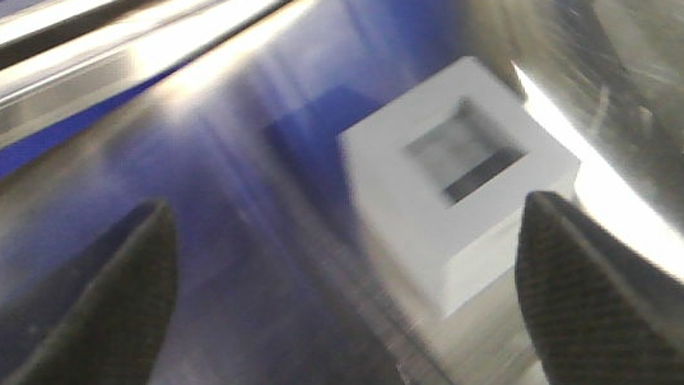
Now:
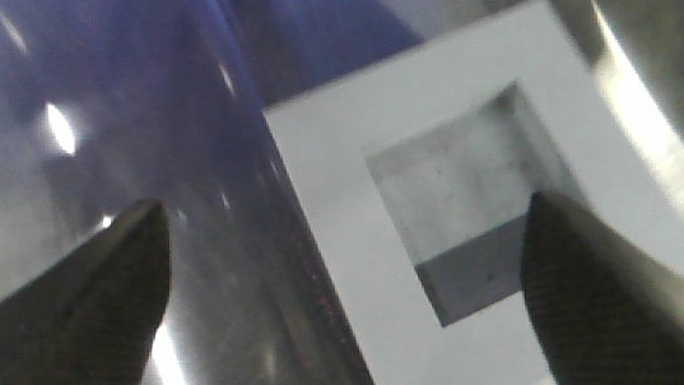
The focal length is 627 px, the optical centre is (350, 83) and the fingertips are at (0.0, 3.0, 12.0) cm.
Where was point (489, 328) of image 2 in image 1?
[477, 198]
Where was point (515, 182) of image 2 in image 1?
[476, 146]
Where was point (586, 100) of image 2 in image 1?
[504, 97]
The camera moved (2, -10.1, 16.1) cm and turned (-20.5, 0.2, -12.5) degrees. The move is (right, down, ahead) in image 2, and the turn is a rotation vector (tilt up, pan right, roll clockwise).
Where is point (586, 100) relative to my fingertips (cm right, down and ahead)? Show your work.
In image 1: (504, 97)
Lens distortion: small
With the camera's turn undone = (504, 97) rotated by (20.5, -0.2, 12.5) degrees = (527, -98)
Disparity in y = -98 − 100 = -198 px
Pixels from centre = -98 − 83 = -181 px
Depth = (focal length × move down − pixels from centre × move ahead) ÷ disparity = (627 × (-10.1) − (-181) × 16.1) ÷ (-198) = (-6332.7 − (-2914.1)) ÷ (-198) = -3418.6 ÷ (-198) = 17.3 cm
Right of the camera = (x − centre x) × depth ÷ focal length = (586 − 350) × 17.3 ÷ 627 = 6.5 cm
Down from the camera = (y − centre y) × depth ÷ focal length = (100 − 83) × 17.3 ÷ 627 = 0.5 cm
Offset = (right, down, depth) − fingertips = (6.5, 0.5, 17.3) − (0.0, 3.0, 12.0) = (6.5, -2.5, 5.3) cm
If I closed now, would that point be between the fingertips? no
